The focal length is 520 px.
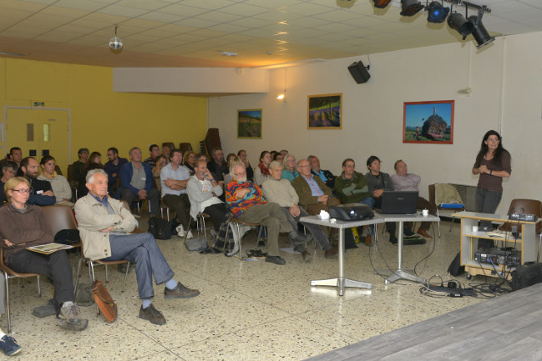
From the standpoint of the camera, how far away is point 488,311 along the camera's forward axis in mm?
3707

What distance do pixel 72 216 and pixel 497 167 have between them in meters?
5.07

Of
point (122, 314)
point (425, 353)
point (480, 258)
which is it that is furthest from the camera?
point (480, 258)

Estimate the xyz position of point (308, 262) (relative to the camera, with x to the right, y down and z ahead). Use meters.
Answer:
(0.44, 0.95, 6.10)

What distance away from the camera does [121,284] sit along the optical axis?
512 cm

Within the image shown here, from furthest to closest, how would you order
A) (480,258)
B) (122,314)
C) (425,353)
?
(480,258)
(122,314)
(425,353)

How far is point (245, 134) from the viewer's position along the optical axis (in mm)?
13258

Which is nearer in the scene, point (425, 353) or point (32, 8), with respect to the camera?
point (425, 353)

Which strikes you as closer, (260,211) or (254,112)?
(260,211)

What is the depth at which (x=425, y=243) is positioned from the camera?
730 centimetres

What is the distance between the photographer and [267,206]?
6.13 metres

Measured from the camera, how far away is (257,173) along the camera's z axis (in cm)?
872

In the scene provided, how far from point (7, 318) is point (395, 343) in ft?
9.77

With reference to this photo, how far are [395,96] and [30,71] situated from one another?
7695 mm

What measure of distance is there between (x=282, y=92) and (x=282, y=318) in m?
8.58

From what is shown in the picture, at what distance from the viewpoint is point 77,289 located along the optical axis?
180 inches

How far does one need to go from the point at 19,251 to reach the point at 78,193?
4786mm

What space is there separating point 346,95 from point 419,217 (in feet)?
19.3

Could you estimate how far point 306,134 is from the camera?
11.6 meters

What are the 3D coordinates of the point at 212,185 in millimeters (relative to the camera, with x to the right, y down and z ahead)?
(-816, 68, 7279)

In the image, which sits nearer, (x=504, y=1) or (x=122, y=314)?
(x=122, y=314)

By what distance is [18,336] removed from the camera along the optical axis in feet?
12.4

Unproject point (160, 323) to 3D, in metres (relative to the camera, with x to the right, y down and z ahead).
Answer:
(-0.85, 1.11, 4.05)
